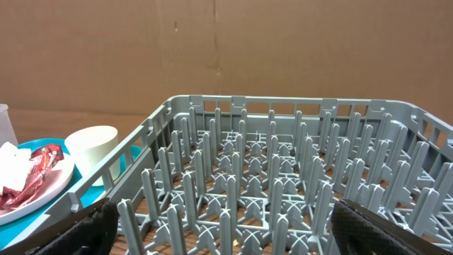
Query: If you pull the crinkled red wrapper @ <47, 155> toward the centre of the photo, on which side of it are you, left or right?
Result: Right.
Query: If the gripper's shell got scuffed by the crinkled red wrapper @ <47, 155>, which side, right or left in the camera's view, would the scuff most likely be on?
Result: Left.
